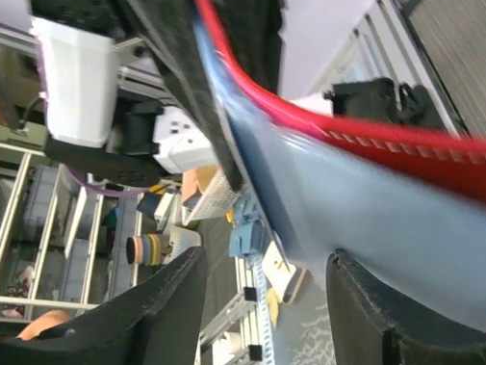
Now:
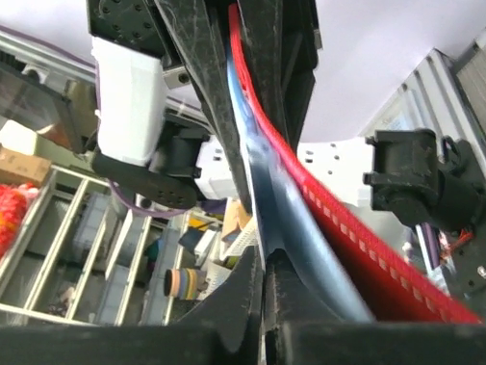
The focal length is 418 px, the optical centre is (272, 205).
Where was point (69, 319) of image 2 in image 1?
[32, 299]
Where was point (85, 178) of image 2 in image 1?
[27, 152]
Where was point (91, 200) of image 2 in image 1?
[37, 174]
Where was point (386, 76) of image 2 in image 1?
[337, 23]
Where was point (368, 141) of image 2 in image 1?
[325, 96]
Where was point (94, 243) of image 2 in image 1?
[47, 218]
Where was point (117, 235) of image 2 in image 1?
[73, 209]
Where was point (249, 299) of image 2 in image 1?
on the gripper
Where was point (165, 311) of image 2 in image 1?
[131, 279]
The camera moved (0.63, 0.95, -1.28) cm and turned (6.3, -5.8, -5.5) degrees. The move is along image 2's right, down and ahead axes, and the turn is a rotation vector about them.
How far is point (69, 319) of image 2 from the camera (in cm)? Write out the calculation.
In image 1: (32, 299)
Lens distortion: small
With the camera's turn undone = (32, 299) rotated by (-6.3, 5.8, 5.5) degrees = (70, 321)
Shift in y = 321 - 319 = 2 px, too small to triangulate
Depth ≈ 338.8 cm
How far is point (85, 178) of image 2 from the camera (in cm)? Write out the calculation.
In image 1: (27, 152)
Lens distortion: small
With the camera's turn undone = (27, 152) rotated by (-6.3, 5.8, 5.5) degrees = (87, 180)
Shift in x = 87 - 85 = 2 px, too small to triangulate
Depth ≈ 406.3 cm
